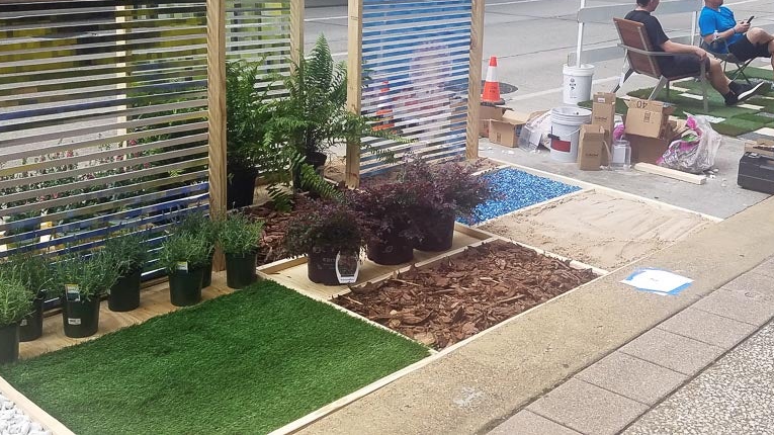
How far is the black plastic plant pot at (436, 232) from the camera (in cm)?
563.3
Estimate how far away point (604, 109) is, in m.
7.949
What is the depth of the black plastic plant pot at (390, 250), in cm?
544.9
